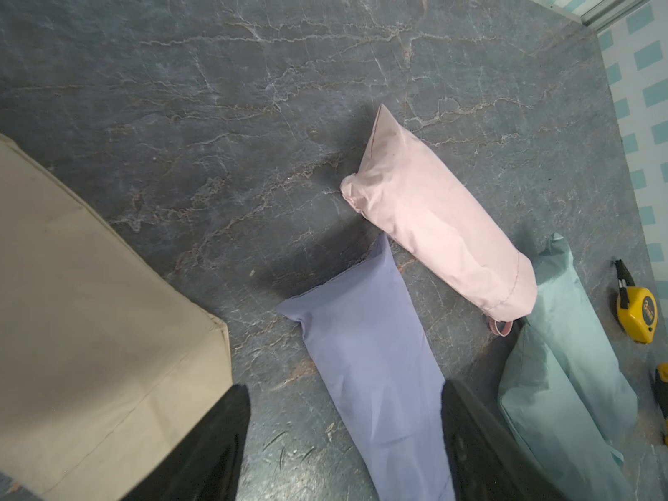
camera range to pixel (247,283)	0.169 meters
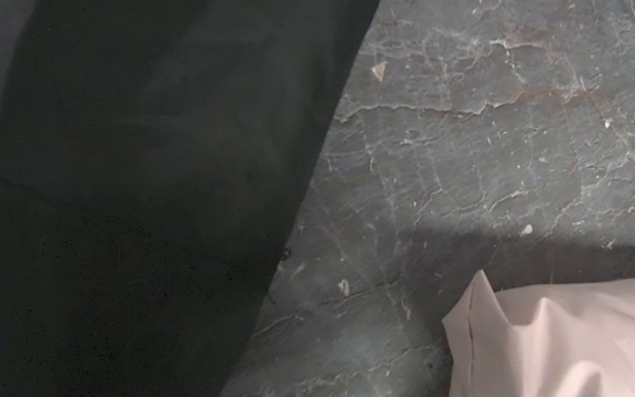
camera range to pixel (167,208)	0.114 meters
